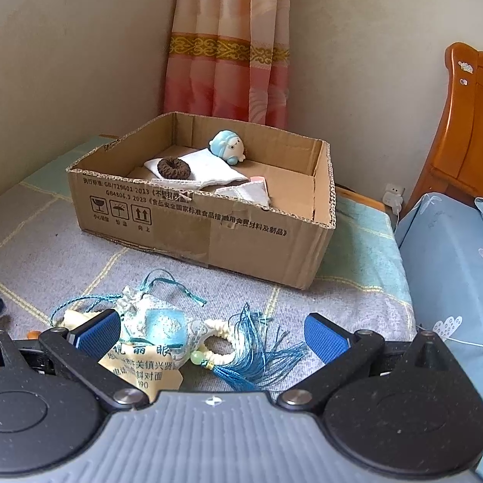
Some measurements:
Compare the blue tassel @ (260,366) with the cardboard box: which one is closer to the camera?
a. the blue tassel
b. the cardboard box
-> a.
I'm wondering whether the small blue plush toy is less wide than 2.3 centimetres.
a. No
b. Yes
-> a.
